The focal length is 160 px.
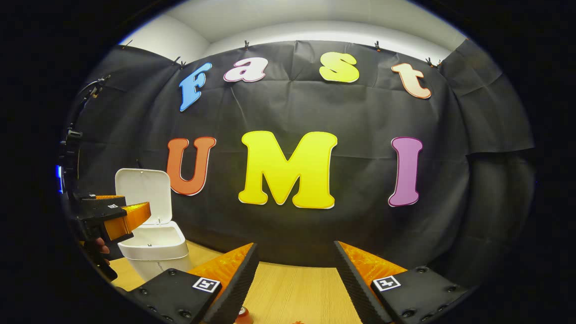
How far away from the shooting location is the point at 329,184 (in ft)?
1.669

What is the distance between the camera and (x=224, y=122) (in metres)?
0.614

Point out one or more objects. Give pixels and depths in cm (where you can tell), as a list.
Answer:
- pop can (244, 317)
- bin (155, 242)
- wooden table (295, 294): 36.7 cm

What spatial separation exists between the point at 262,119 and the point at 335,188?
390mm

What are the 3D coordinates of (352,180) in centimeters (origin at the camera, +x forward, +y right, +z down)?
(49.8, 21.6, 6.8)

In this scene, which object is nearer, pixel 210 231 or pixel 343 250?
pixel 343 250

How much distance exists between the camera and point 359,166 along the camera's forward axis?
502mm

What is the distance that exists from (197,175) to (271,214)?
1.184 feet

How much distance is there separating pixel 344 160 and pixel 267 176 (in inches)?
10.60

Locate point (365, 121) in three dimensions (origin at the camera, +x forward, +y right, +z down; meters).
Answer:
(0.529, 0.285, -0.175)

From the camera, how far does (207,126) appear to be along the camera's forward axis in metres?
0.623

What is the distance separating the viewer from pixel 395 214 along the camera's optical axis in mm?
460

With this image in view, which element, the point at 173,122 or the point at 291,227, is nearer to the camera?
the point at 291,227

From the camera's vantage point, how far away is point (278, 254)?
548 mm

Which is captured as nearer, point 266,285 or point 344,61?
point 266,285

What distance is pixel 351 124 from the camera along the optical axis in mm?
535

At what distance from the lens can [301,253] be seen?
0.530 meters

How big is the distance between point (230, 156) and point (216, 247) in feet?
1.615
